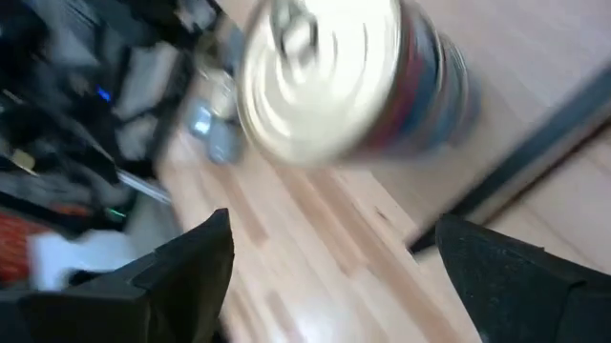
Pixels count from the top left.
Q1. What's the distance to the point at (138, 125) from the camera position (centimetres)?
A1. 86.4

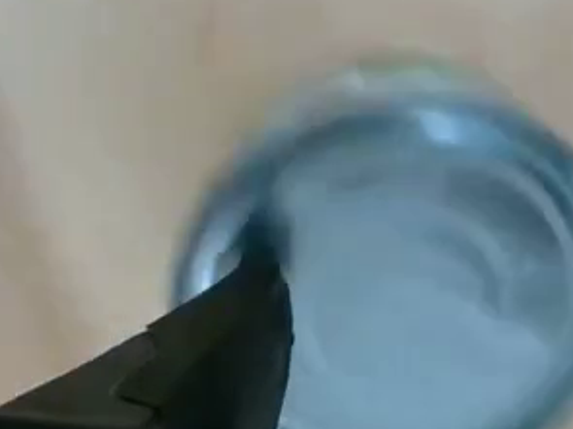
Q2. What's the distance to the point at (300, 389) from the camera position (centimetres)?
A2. 13.8

